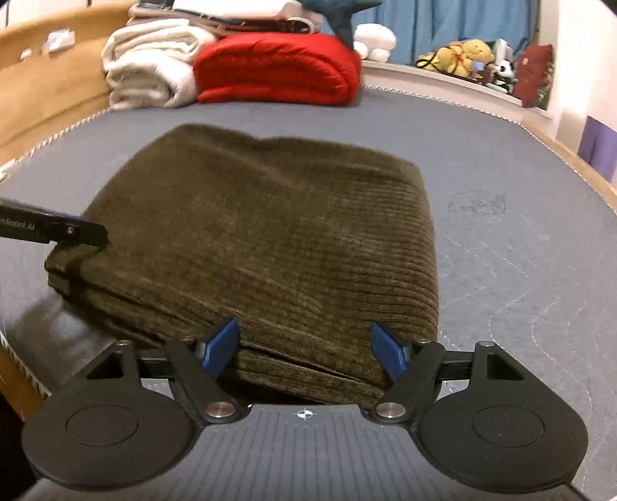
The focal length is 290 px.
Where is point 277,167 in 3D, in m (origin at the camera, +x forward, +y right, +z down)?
(0.270, -0.028, -0.088)

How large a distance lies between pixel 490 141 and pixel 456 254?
0.671 metres

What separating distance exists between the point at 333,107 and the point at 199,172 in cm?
75.3

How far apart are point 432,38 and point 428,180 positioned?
5.875 ft

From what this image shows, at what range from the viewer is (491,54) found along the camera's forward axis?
1.020m

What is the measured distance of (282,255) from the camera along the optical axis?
20.3 cm

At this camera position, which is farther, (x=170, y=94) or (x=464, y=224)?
(x=170, y=94)

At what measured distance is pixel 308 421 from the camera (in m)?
0.055

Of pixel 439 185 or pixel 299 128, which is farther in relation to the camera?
pixel 299 128

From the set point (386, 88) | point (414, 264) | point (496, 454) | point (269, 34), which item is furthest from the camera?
point (386, 88)

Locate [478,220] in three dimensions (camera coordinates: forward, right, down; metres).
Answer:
(0.351, 0.242, -0.054)

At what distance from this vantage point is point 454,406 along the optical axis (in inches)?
2.11

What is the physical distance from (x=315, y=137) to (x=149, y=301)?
1.773 ft

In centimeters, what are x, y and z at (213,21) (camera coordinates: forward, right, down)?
(79.6, -36.6, -92.9)

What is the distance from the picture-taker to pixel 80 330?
7.51 inches

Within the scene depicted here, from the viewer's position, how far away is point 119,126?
800 millimetres

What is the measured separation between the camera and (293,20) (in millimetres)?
777

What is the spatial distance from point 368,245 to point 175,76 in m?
1.093

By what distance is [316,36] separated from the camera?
0.812 metres

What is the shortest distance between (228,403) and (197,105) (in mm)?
1157

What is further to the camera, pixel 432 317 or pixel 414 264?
pixel 414 264

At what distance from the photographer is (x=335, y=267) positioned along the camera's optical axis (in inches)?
7.49

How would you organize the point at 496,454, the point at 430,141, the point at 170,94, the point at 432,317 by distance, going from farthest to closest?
the point at 170,94, the point at 430,141, the point at 432,317, the point at 496,454
